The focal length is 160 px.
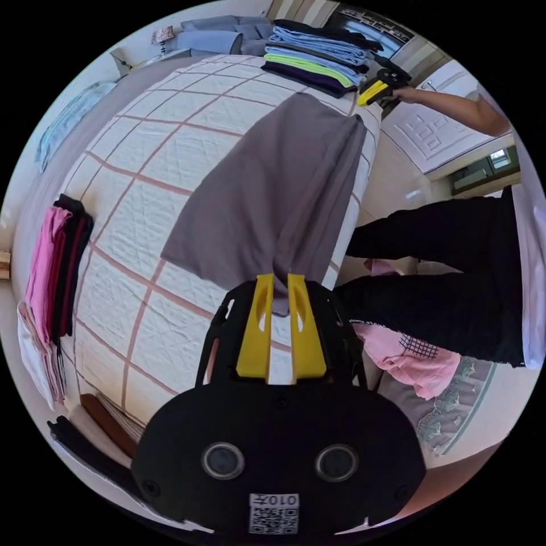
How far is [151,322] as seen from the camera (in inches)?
8.95

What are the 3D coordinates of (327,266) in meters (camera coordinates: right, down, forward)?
(0.096, -0.021, 0.281)

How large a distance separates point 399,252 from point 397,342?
0.422 m

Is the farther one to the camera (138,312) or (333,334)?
(138,312)

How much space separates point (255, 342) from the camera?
74 mm

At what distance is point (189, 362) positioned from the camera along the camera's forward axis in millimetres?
235

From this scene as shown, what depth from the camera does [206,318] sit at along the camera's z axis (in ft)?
0.798

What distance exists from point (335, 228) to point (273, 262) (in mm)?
145

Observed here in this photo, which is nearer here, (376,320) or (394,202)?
(376,320)

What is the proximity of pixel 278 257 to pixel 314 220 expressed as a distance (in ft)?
0.330

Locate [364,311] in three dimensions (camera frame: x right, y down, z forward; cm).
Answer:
(28.2, 10.6, 45.2)

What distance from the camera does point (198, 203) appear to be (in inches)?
9.24

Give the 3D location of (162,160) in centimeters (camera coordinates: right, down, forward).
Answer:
(-24.1, -25.3, 23.5)

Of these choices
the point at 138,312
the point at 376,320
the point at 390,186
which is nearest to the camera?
the point at 138,312

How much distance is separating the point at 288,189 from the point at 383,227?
0.408m

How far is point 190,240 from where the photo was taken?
0.230 metres

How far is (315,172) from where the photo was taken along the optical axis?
0.283 metres

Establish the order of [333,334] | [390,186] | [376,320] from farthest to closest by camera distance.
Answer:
[390,186] → [376,320] → [333,334]

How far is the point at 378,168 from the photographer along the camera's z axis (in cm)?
107.4

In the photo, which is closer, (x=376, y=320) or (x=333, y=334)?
(x=333, y=334)

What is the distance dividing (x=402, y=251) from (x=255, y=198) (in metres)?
0.495

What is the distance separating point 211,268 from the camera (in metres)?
0.237

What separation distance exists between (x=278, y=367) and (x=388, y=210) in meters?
1.459
